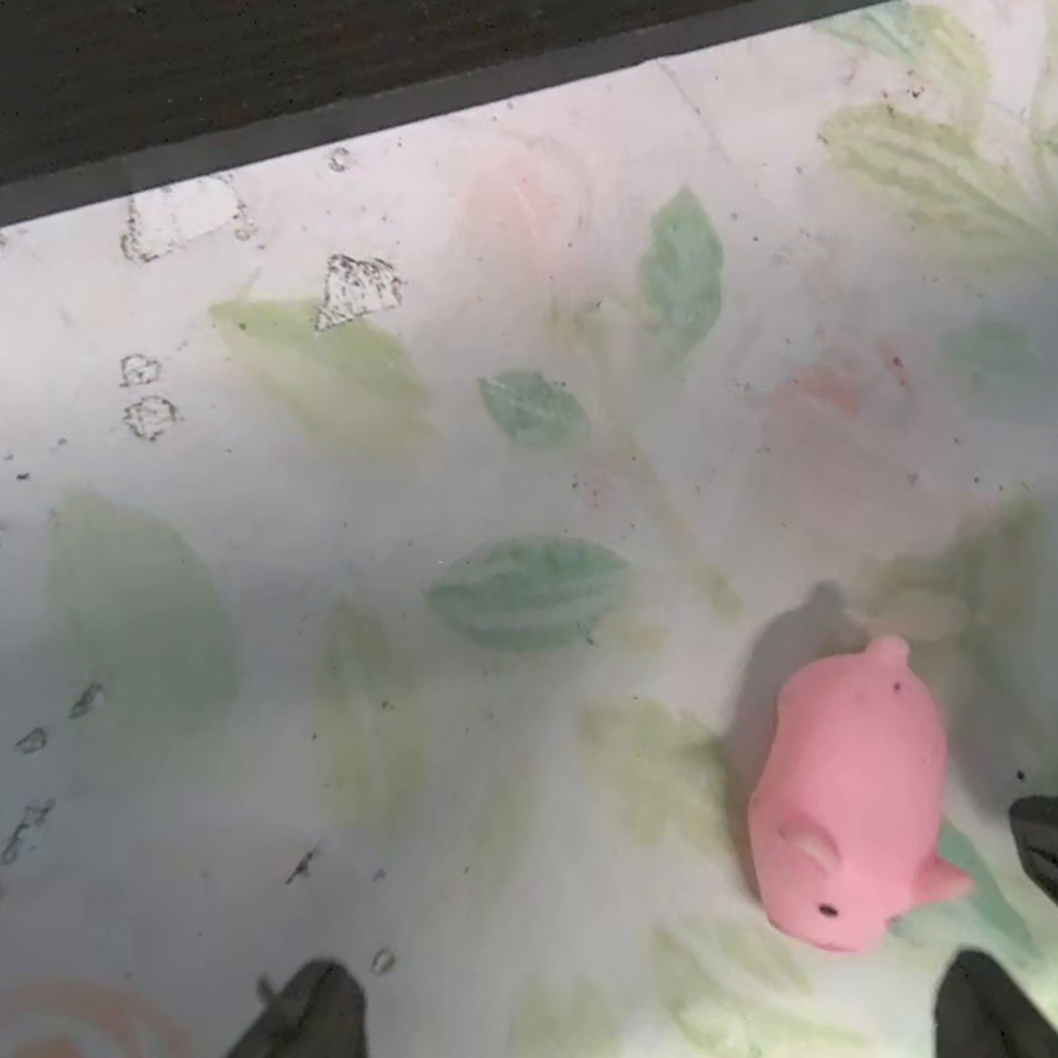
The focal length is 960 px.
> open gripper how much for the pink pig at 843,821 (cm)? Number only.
3.4
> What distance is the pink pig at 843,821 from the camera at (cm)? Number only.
15.9
